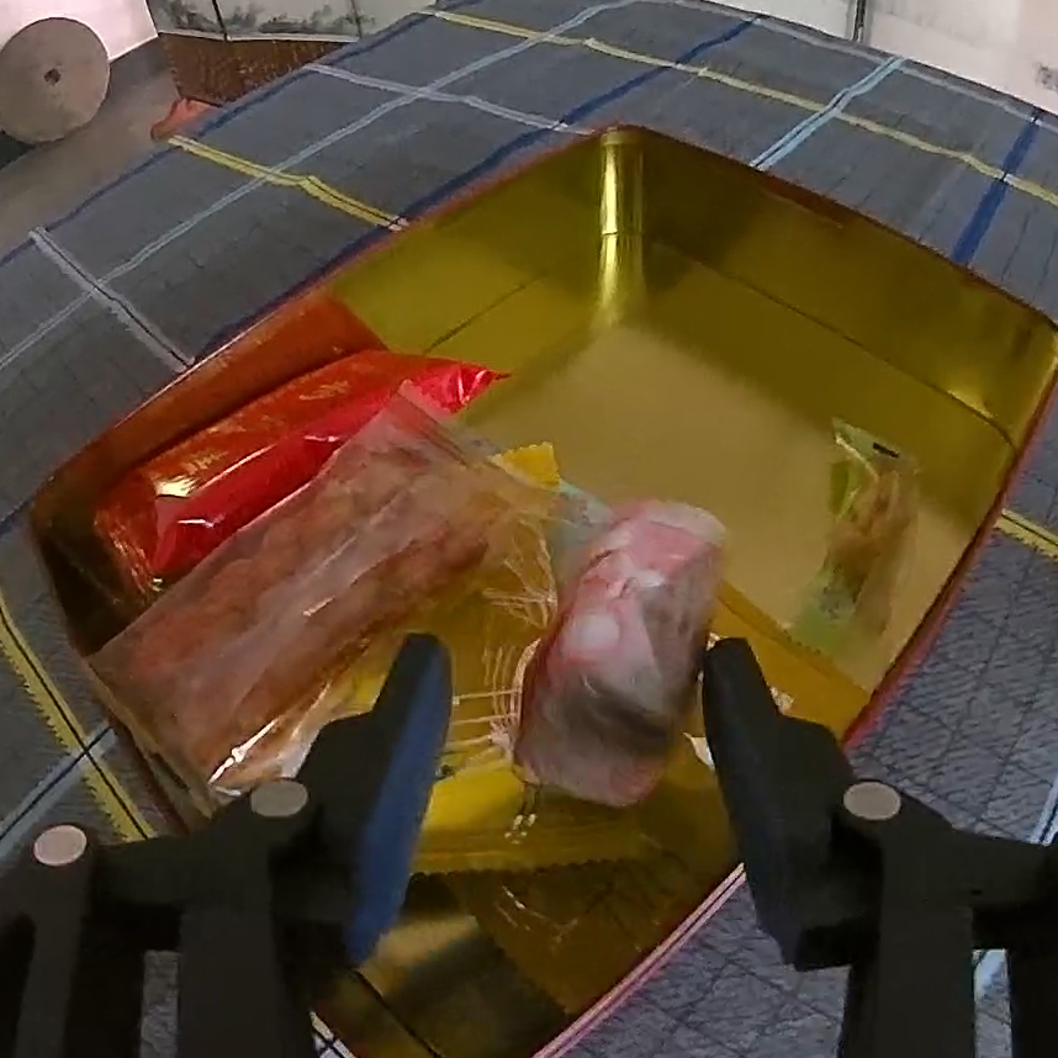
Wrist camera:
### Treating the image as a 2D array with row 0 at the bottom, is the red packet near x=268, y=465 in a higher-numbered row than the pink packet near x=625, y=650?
yes

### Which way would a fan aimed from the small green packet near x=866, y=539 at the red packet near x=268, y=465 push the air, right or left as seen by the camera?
left

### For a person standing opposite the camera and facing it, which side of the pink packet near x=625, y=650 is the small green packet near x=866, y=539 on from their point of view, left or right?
left

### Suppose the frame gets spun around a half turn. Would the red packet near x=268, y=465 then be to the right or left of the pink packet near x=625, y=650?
right

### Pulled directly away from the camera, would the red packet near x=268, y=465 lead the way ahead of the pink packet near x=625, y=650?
yes

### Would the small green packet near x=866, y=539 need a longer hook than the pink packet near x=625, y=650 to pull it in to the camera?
yes

